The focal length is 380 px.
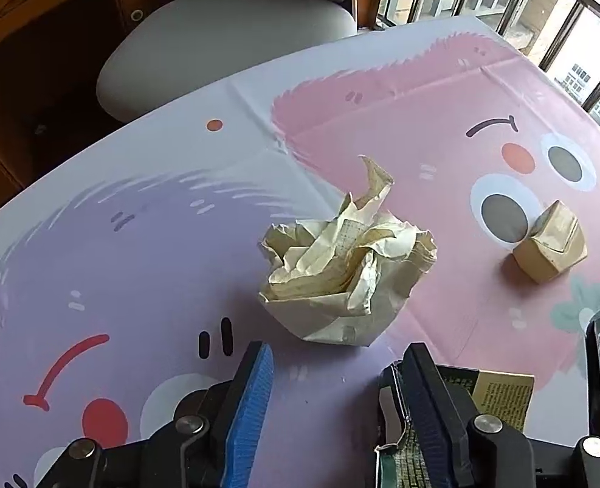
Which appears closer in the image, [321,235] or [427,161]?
[321,235]

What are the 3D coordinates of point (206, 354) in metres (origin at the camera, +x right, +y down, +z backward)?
(-0.062, 0.071, -0.229)

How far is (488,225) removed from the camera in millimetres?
272

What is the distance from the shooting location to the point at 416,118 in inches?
12.55

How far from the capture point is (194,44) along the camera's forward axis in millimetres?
689

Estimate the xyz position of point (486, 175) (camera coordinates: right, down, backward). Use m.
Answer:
(0.162, -0.061, -0.294)

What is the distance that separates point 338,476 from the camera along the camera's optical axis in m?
0.20

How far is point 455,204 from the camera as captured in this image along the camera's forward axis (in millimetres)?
280

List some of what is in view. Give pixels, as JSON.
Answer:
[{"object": "torn green carton", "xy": [404, 459]}]

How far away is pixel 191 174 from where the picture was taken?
0.29m

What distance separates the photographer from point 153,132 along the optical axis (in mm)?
306

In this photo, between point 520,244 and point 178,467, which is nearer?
point 178,467

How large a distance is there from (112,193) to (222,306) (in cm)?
13.9

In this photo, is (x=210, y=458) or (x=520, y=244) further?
(x=520, y=244)

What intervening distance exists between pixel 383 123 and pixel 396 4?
899mm

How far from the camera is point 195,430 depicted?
0.08m

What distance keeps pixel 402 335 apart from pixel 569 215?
0.577 feet

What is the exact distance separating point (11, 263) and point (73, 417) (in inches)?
5.77
